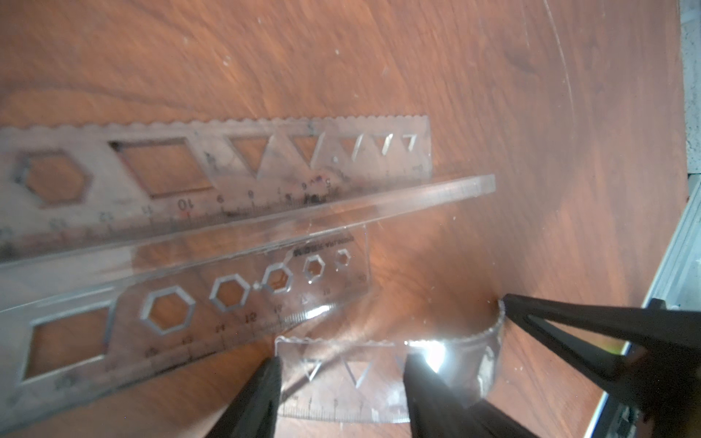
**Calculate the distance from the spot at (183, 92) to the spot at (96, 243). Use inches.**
1.9

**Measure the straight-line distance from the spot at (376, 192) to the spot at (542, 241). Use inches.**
5.8

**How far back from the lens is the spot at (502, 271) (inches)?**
6.2

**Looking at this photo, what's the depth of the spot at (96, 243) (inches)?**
2.8

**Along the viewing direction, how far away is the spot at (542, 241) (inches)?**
7.0

